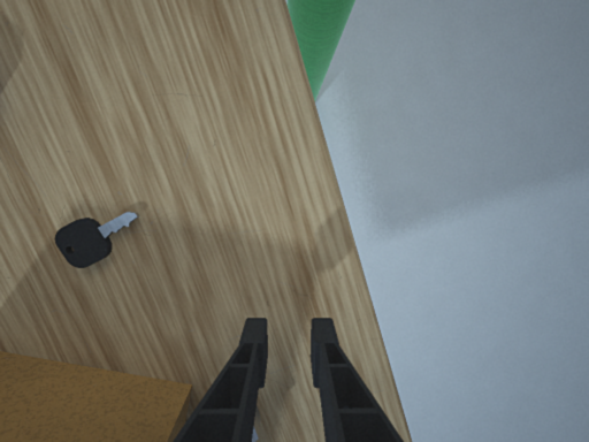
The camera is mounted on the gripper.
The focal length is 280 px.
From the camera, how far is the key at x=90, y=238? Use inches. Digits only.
5.2

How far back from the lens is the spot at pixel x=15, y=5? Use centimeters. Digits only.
11.9

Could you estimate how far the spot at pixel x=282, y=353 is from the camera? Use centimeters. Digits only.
14.9

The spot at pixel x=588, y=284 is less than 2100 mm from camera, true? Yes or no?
Yes.

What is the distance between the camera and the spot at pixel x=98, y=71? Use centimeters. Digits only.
12.4

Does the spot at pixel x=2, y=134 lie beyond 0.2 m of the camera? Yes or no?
No.

